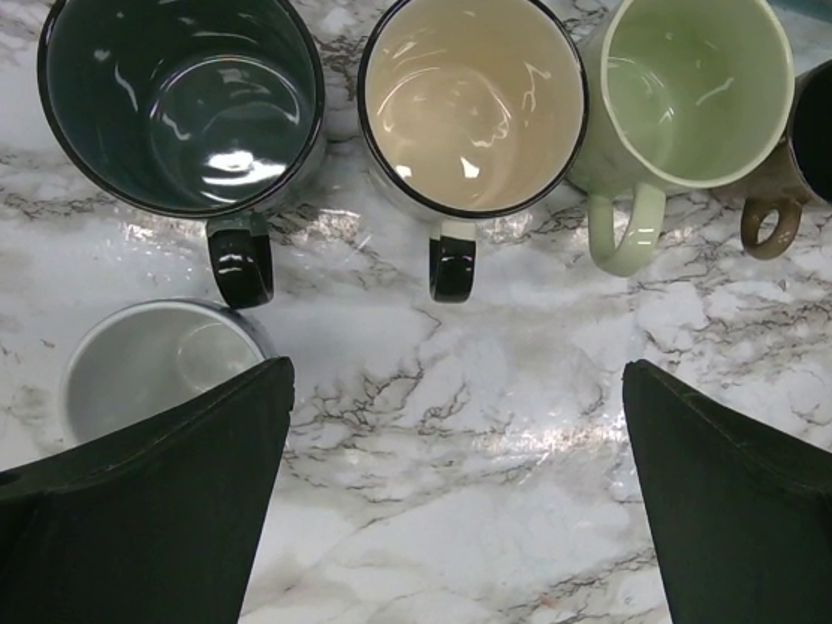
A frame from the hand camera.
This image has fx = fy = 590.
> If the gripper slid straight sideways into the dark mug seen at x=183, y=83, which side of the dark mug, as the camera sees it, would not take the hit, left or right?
Left
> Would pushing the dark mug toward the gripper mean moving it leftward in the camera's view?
No
